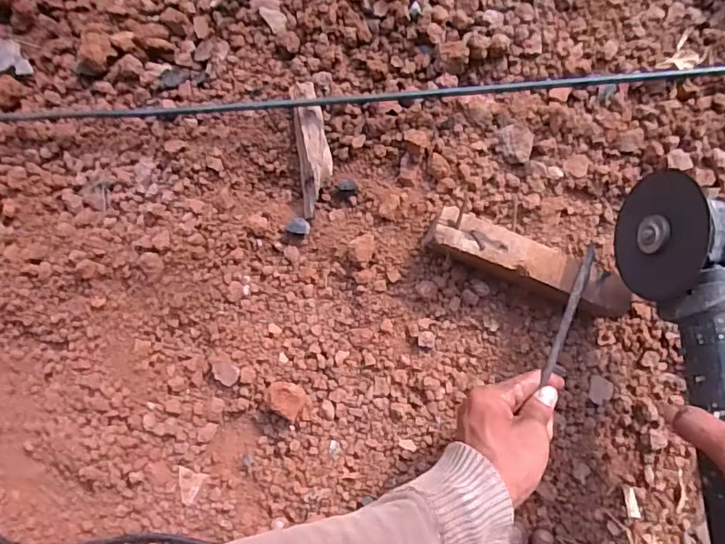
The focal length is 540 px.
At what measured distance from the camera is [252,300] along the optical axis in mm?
548

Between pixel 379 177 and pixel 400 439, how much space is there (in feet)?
0.861

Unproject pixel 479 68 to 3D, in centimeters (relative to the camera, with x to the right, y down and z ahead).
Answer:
(11.9, -20.7, 54.7)

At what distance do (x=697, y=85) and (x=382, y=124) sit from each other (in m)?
0.321

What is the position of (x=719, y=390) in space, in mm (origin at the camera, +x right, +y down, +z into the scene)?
(249, 82, 374)

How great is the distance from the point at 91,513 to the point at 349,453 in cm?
27.1

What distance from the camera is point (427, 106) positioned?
21.24 inches

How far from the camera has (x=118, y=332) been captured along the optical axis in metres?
0.559

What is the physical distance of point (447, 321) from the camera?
529 millimetres

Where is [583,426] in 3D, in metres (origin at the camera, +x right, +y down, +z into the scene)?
(0.212, 0.148, 0.513)

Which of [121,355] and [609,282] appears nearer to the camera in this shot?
[609,282]

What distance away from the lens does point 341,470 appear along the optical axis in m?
0.529

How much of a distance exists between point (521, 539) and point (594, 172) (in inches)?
14.01

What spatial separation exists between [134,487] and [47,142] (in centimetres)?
37.1

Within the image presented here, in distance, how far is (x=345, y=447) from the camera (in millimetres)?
531

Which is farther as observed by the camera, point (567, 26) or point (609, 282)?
point (567, 26)

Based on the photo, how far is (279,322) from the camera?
1.800 ft

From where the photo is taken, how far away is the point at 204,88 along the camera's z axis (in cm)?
56.4

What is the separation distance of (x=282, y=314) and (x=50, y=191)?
0.283 meters

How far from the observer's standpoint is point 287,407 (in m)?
0.516
